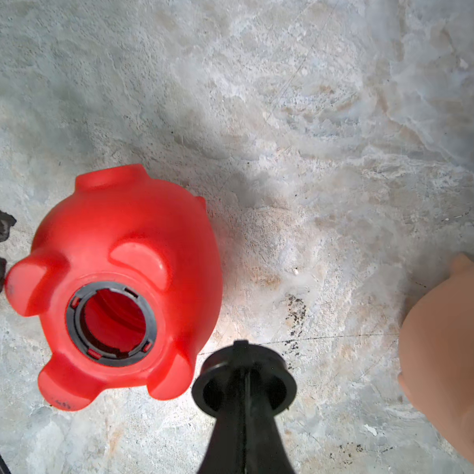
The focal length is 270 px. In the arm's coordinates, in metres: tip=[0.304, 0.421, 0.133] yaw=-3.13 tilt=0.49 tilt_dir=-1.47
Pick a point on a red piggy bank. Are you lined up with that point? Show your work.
Red piggy bank: pixel (118, 277)
Going straight down, the gripper lands at: (247, 303)
Error right in the image ≈ -0.058 m
Error up in the image ≈ 0.033 m
Image right, in the arm's axes = (cos(yaw), sin(yaw)) = (cos(-3.13), sin(-3.13)) = (-1.000, -0.012)
Image up, in the arm's axes = (-sin(yaw), cos(yaw)) = (0.012, -1.000)
Move = error right × image right + error up × image up = -0.058 × (-1.000, -0.012) + 0.033 × (0.012, -1.000) = (0.058, -0.032) m
Target = tip + move = (0.304, 0.421) + (0.058, -0.032) = (0.362, 0.389) m
Distance to move = √(0.058² + (-0.032)²) = 0.066 m
Lined up (within 0.02 m)? 0.066 ≥ 0.02, so no
